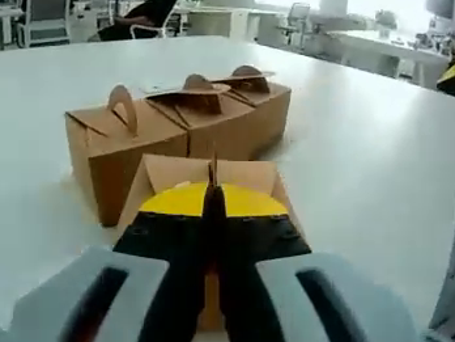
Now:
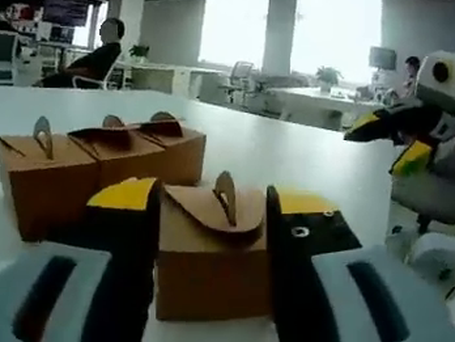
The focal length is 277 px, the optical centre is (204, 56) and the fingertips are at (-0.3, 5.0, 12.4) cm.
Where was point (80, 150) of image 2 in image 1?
[164, 118]
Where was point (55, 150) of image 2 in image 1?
[139, 125]
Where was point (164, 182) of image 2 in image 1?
[245, 157]
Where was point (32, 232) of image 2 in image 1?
[113, 217]
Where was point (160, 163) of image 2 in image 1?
[250, 124]
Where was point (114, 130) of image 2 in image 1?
[202, 94]
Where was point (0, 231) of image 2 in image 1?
[76, 214]
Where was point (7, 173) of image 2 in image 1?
[84, 157]
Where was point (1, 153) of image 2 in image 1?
[72, 130]
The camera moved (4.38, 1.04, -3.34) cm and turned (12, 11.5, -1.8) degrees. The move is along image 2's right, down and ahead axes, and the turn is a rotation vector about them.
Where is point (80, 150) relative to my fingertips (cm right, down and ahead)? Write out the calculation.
Match in image 1: (164, 118)
Lens distortion: too large to triangulate
Estimated depth ≈ 27.3 cm
Right of the camera ≈ -13.9 cm
Down from the camera ≈ 10.3 cm
Offset = (right, down, depth) - fingertips = (-13.9, 10.3, 27.3) - (-0.3, 5.0, 12.4) = (-13.6, 5.3, 14.9) cm
Between the fingers? no
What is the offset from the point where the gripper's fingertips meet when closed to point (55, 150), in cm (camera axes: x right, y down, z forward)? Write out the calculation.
Match in image 1: (139, 125)
Lens distortion: too large to triangulate
Estimated depth ≈ 24.9 cm
Right of the camera ≈ -15.8 cm
Down from the camera ≈ 9.8 cm
Offset = (right, down, depth) - fingertips = (-15.8, 9.8, 24.9) - (-0.3, 5.0, 12.4) = (-15.5, 4.8, 12.5) cm
Between the fingers? no
